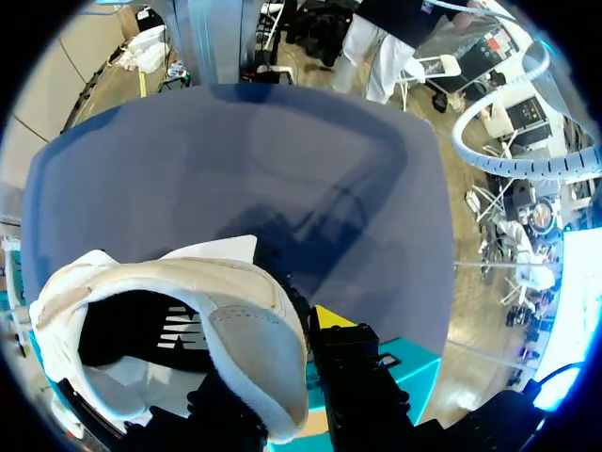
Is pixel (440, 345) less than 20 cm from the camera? nope
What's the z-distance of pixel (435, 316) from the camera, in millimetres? Pixel (435, 316) sits about 443 mm away.
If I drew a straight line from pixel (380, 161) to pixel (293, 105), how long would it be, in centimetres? Close to 24.4 cm.
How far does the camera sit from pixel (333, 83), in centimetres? 128.7 cm or so.
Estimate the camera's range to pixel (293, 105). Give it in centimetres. Its depth is about 39.6 cm.
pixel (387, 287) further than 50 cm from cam nope
